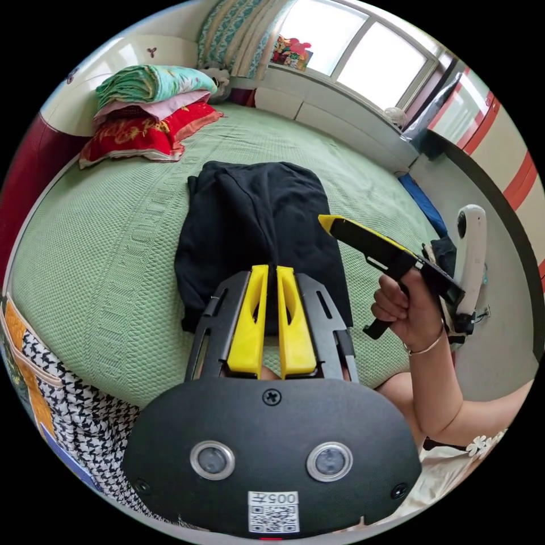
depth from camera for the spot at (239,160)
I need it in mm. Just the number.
335
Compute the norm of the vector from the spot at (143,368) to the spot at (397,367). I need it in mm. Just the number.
421
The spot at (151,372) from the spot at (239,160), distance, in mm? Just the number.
453
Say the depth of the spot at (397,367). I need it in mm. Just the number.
236
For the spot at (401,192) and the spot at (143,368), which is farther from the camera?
spot at (401,192)
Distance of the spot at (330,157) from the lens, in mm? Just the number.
564
